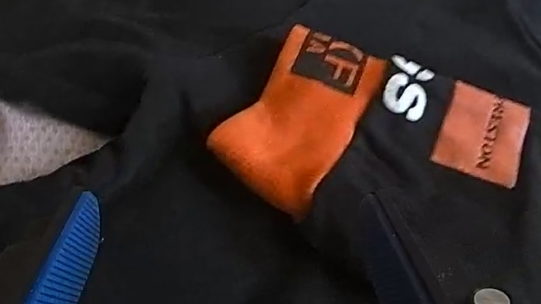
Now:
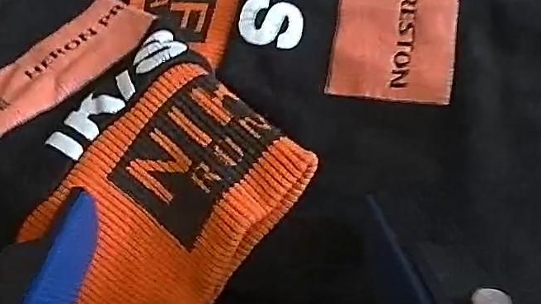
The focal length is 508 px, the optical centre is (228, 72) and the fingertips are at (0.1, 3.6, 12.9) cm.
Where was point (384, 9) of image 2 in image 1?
[480, 110]
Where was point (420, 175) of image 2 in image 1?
[491, 230]
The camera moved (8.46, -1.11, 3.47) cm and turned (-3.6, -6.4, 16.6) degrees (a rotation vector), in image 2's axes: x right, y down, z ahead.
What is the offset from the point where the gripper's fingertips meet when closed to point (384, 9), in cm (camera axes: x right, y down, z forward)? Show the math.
In image 1: (480, 110)
Lens distortion: too large to triangulate
Depth by eye ≈ 16.5 cm
Right of the camera ≈ 5.3 cm
Down from the camera ≈ -2.1 cm
From the fingertips = (right, down, depth) - fingertips = (5.3, -2.1, 16.5) - (0.1, 3.6, 12.9) = (5.2, -5.7, 3.6) cm
Would the fingertips close on that exact spot? no
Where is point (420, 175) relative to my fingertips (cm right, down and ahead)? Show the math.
In image 1: (491, 230)
Lens distortion: too large to triangulate
Depth by eye ≈ 13.1 cm
Right of the camera ≈ 5.3 cm
Down from the camera ≈ 2.8 cm
From the fingertips = (right, down, depth) - fingertips = (5.3, 2.8, 13.1) - (0.1, 3.6, 12.9) = (5.2, -0.8, 0.2) cm
Would the fingertips close on that exact spot? no
